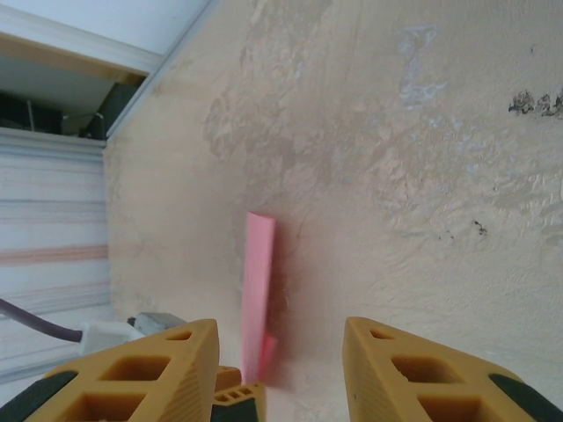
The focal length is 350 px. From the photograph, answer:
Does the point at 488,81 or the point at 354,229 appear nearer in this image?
the point at 488,81

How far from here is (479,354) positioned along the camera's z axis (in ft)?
0.669

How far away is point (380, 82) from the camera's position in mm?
256

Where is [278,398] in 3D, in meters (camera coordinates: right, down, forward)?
(-0.001, 0.185, 0.336)

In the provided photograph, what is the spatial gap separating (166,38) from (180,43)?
0.086m

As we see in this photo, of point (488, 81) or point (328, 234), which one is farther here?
point (328, 234)

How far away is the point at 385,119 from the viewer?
25.3 centimetres

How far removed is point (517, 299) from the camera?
0.624ft

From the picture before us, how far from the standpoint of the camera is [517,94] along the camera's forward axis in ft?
0.628

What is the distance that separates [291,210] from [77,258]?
0.627 meters

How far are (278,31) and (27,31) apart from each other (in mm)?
440

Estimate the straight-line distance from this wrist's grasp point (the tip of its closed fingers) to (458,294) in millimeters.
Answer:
164

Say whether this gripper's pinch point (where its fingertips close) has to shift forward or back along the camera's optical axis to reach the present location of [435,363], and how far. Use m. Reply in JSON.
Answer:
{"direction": "back", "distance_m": 0.023}

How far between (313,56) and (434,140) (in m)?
0.140

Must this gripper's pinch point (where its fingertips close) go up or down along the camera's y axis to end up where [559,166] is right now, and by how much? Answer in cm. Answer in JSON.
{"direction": "up", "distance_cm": 5.6}

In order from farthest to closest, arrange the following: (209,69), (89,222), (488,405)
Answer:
1. (89,222)
2. (209,69)
3. (488,405)

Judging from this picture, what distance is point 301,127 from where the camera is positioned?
0.317 metres

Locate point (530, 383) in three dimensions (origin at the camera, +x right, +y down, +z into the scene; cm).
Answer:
(13.5, 9.4, 18.5)

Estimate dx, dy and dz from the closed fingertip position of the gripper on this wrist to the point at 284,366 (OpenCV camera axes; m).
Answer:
(0.004, 0.117, 0.236)

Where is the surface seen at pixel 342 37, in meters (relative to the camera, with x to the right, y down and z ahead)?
(0.052, -0.140, 0.282)

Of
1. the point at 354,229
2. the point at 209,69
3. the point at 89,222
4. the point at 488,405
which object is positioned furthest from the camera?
the point at 89,222

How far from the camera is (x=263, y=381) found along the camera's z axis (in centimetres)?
34.7

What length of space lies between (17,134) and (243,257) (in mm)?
646

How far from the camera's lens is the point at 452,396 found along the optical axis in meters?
0.058

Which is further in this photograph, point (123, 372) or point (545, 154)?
point (545, 154)

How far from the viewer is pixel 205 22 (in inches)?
17.67

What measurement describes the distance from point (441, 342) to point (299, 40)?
27.4cm
